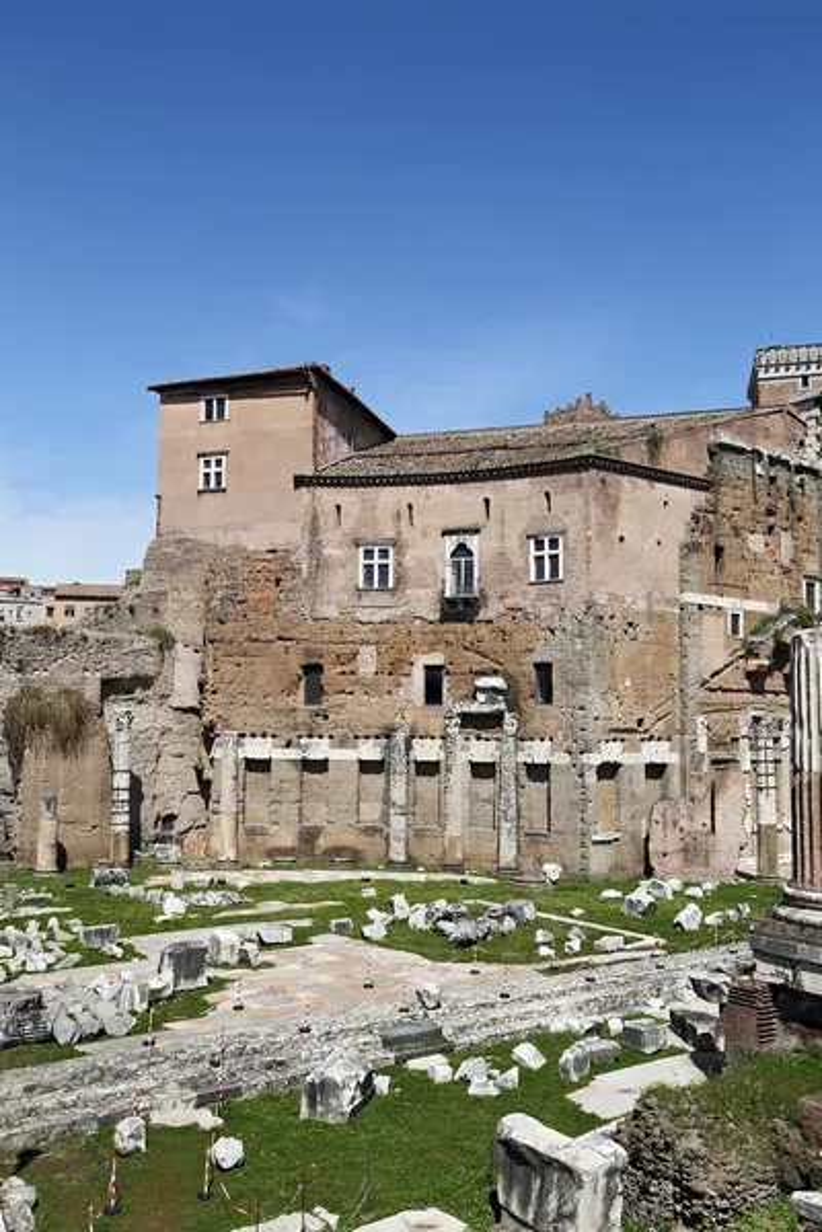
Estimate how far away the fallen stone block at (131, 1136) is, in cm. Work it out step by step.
Opposite edges: (129, 1116), (129, 1156)
Real span ≈ 37.9 cm
Span in the image = 1156 − 1116 = 40 px
Focal length ≈ 1090 px
Depth = focal length × real span / span in the image = 1090 × 37.9 / 40 = 1032.8 cm
